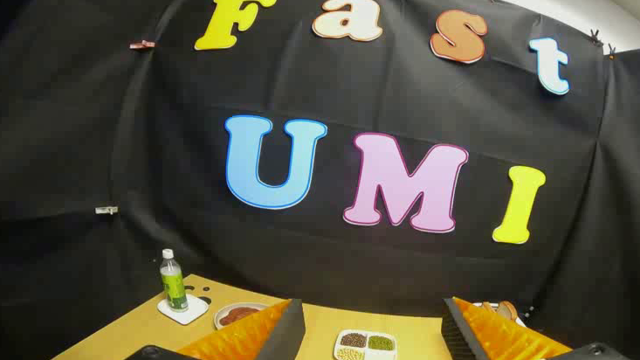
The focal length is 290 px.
the white divided dish at <364, 349> z distance from camera = 23.3 in
3D distance between the green-labelled bottle at <172, 284> and the white divided dish at <364, 349> = 21.5 in
farther of the surface at <173, 230> and the surface at <388, 201> = the surface at <173, 230>
farther of the green-labelled bottle at <172, 284> and the surface at <438, 214> = the surface at <438, 214>
camera depth of the surface at <264, 40> = 31.8 in
